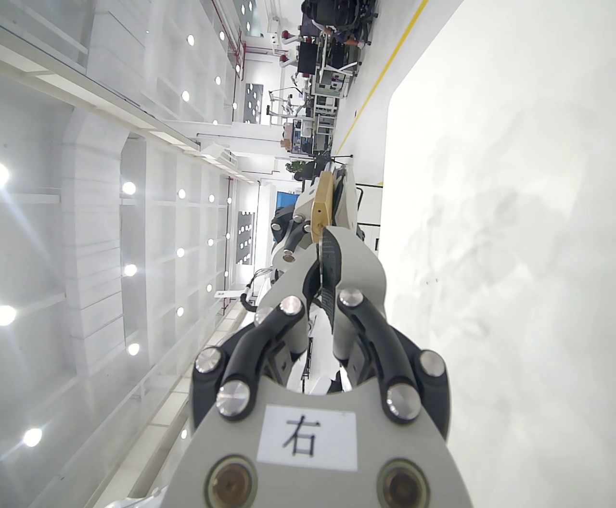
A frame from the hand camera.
Prompt: Could you check which is nearer to the camera, the spot at (285, 214) or the spot at (108, 437)? Answer in JSON.
Response: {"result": "spot at (285, 214)"}

Prompt: What is the depth value of the spot at (342, 56)? In m, please. Answer in JSON.
Response: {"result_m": 4.139}

Prompt: What's the straight distance from the spot at (489, 26) over to the spot at (187, 118)? In m, please. Answer in JSON.
Response: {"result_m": 6.280}

Prompt: What's the camera depth reading for the spot at (434, 160)? In m, please. Answer in JSON.
Response: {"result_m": 0.312}

Prompt: If I'm looking through this camera, how far away is the spot at (452, 253)? In m, please. Answer in JSON.
Response: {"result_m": 0.269}

